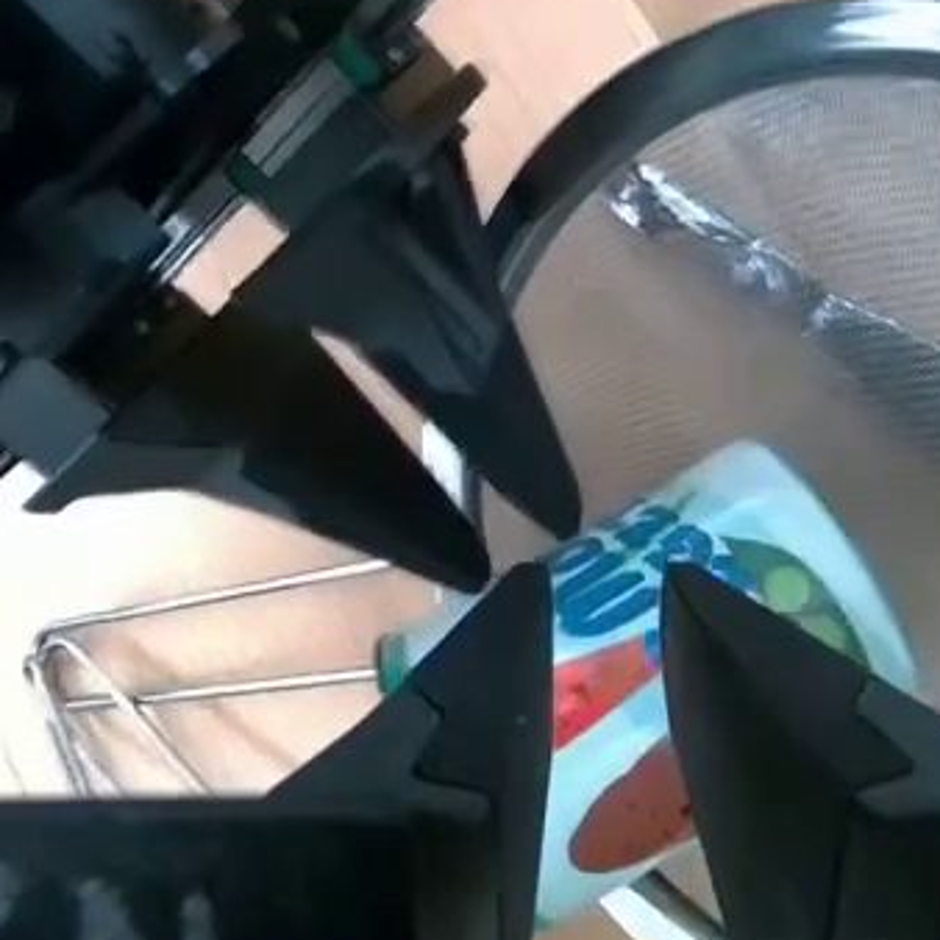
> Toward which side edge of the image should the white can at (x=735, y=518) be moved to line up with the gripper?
Left.
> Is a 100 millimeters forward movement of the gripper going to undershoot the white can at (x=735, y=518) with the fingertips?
No.
